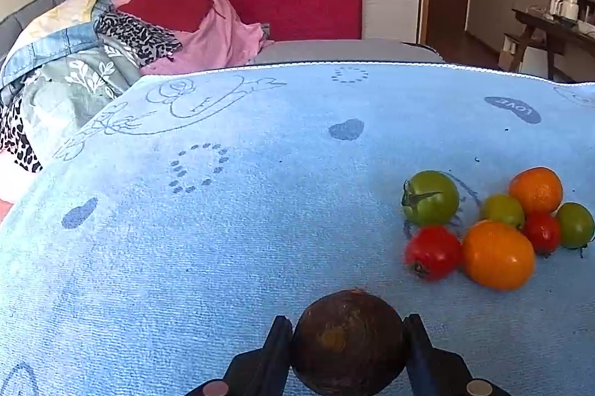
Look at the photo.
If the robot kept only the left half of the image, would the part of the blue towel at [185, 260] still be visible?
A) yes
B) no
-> A)
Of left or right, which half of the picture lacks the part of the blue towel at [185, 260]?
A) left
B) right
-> B)
